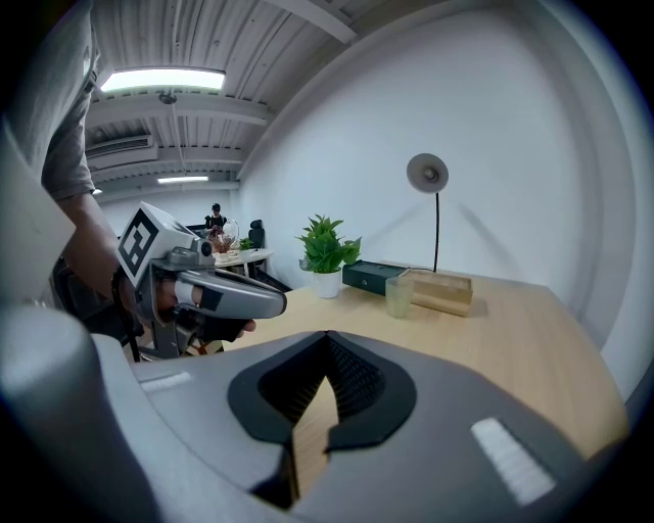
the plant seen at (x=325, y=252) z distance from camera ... 0.487 m
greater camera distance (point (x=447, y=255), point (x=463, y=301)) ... point (x=447, y=255)
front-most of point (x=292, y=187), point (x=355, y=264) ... point (x=355, y=264)
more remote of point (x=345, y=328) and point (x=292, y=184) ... point (x=292, y=184)
